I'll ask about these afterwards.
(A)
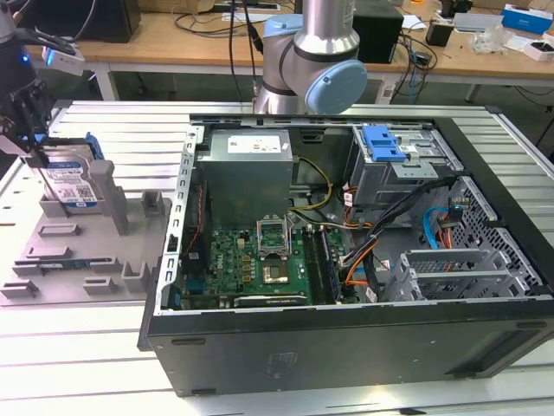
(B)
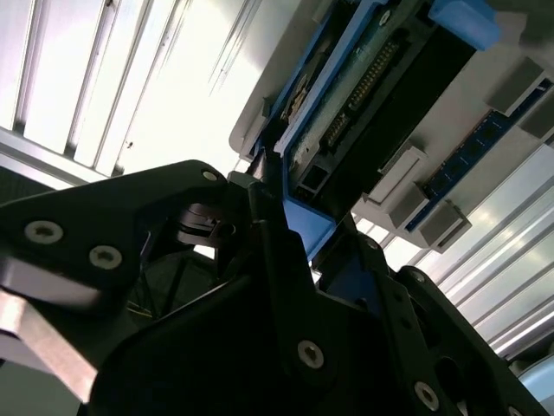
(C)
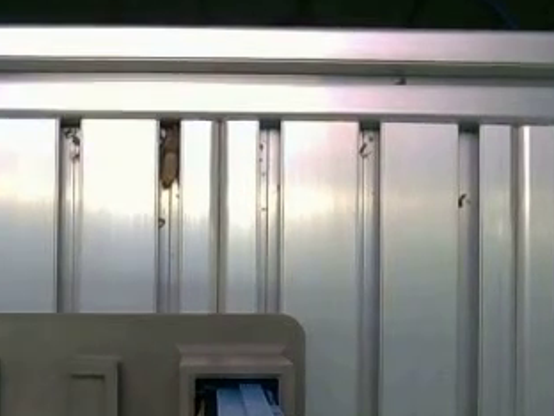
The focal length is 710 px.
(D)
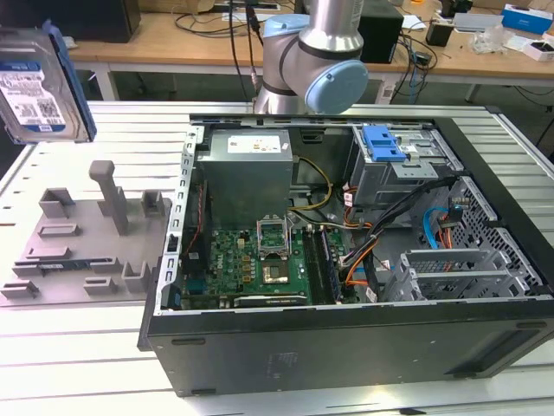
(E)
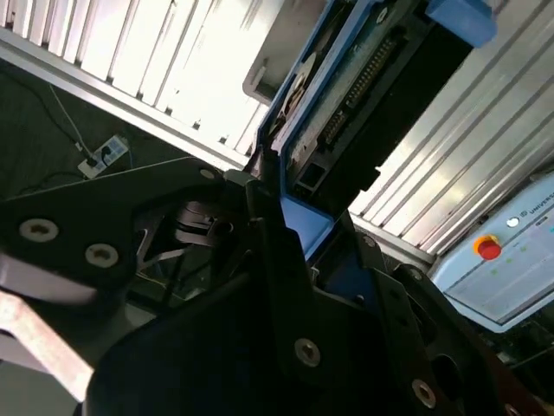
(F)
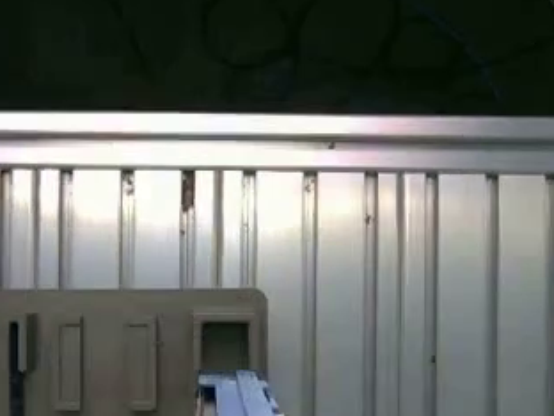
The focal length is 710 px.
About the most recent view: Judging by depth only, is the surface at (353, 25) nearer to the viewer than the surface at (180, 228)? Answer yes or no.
no

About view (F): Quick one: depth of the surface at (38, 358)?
The surface at (38, 358) is at a depth of 0.430 m.

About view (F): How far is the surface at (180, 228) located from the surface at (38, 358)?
The actual distance between the surface at (180, 228) and the surface at (38, 358) is close to 0.123 m.

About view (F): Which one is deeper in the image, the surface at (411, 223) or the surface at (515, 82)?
Between the surface at (515, 82) and the surface at (411, 223), the more distant from the lens is the surface at (515, 82).

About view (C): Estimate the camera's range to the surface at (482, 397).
The surface at (482, 397) appears at a camera distance of 0.286 m.

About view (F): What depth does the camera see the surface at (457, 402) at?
Along the camera's viewing axis, the surface at (457, 402) is 0.467 m out.

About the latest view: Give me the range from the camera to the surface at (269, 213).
The camera is separated from the surface at (269, 213) by 0.465 m.

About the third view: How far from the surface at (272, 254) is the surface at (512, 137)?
The direct distance between the surface at (512, 137) and the surface at (272, 254) works out to 0.108 m.

